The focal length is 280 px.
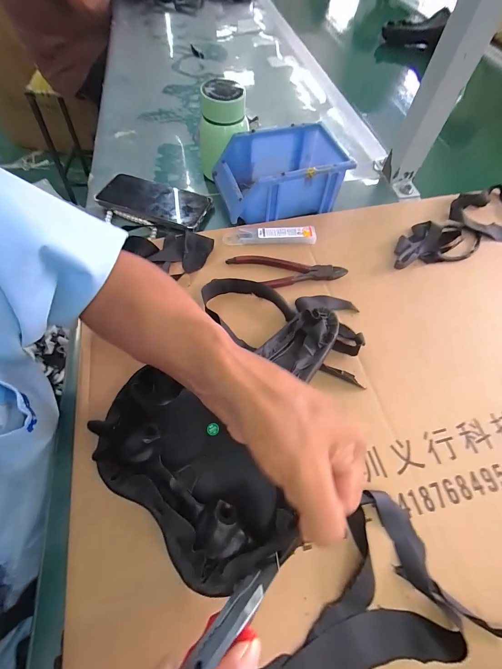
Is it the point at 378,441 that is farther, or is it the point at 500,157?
the point at 500,157

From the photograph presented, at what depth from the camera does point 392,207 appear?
436 mm

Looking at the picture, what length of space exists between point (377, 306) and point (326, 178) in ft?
0.644

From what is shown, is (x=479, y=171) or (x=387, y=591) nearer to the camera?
(x=387, y=591)

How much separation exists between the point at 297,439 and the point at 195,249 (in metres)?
0.303

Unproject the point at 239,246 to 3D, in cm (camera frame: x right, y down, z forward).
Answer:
(-1.6, -12.0, 38.1)

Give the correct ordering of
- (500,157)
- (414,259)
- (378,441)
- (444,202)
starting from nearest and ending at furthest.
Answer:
(378,441) < (414,259) < (444,202) < (500,157)

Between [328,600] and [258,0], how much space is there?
181.9 cm

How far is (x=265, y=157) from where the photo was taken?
1.457 feet

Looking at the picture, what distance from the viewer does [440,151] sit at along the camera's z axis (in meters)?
0.994

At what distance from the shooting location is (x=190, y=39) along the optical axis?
0.895 metres

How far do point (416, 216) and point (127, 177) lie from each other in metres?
0.455

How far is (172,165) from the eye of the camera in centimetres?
50.0

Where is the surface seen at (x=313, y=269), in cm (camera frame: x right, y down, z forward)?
(8.1, -8.3, 35.6)

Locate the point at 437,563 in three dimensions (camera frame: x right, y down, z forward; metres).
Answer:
(0.148, 0.182, 0.221)

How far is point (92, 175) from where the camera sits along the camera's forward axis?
0.472 m

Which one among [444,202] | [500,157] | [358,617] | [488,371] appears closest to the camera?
[358,617]

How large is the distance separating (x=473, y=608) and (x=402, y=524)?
0.065 metres

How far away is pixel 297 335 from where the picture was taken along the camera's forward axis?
0.278 metres

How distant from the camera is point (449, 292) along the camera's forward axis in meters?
0.365

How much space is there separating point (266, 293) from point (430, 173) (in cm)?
114.1

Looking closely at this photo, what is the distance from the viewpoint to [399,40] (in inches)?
35.68

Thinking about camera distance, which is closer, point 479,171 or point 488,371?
point 488,371
